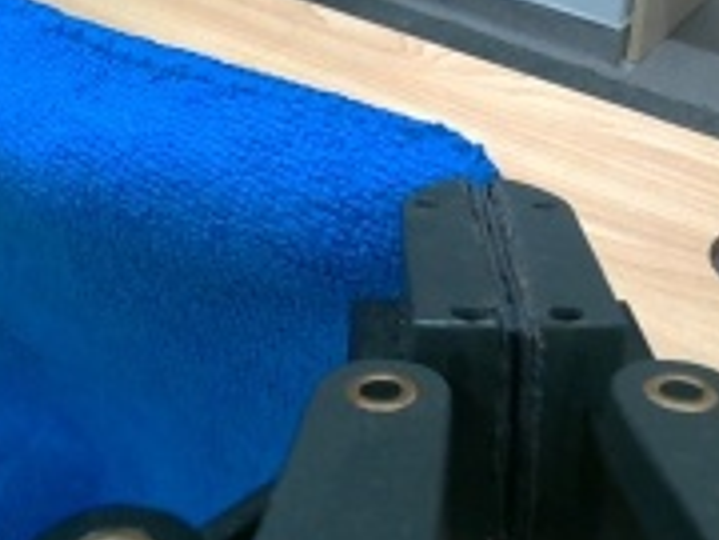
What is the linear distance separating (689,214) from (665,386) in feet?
1.269

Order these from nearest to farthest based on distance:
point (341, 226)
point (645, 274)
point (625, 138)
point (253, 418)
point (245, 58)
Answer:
1. point (341, 226)
2. point (253, 418)
3. point (645, 274)
4. point (625, 138)
5. point (245, 58)

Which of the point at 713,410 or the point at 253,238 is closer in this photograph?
the point at 713,410

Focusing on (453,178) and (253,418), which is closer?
(453,178)

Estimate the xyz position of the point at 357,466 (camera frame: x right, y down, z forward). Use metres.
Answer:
(0.000, 0.013, 0.062)

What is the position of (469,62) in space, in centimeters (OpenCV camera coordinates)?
(7.1, -13.4, 55.0)

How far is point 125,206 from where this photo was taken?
4.70 inches

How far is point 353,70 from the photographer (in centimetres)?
54.9

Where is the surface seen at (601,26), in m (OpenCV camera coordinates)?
(0.464, -0.467, 1.610)

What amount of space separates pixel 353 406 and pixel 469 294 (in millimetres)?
19

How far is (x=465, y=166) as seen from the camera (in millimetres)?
109

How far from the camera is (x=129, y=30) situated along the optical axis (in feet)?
1.994

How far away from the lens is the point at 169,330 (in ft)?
0.446

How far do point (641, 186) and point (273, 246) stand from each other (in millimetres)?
375

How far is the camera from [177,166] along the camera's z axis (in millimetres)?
116

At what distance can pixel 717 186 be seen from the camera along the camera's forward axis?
1.451 ft

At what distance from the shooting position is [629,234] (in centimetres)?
42.1

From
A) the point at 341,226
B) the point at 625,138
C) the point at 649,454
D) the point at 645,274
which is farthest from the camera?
the point at 625,138

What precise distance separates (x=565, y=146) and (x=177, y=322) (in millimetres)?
382

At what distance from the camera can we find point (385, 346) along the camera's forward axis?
89 millimetres

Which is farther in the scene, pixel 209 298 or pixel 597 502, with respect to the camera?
pixel 209 298

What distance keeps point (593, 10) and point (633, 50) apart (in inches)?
4.26

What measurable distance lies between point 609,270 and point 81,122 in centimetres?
31.4
